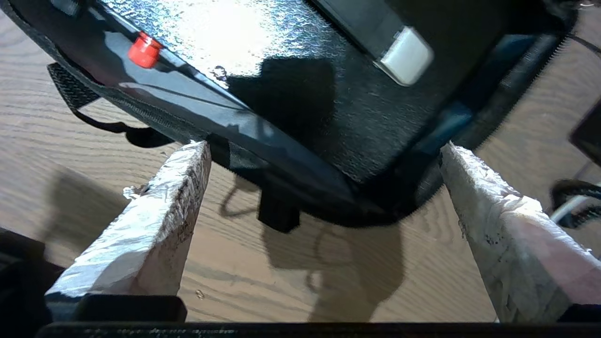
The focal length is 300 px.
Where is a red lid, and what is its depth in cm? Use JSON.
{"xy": [144, 49], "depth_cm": 16.8}
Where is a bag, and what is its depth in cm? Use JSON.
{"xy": [332, 135], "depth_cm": 19.9}
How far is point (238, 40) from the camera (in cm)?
17.3
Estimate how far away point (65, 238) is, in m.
0.351
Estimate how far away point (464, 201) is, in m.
0.102
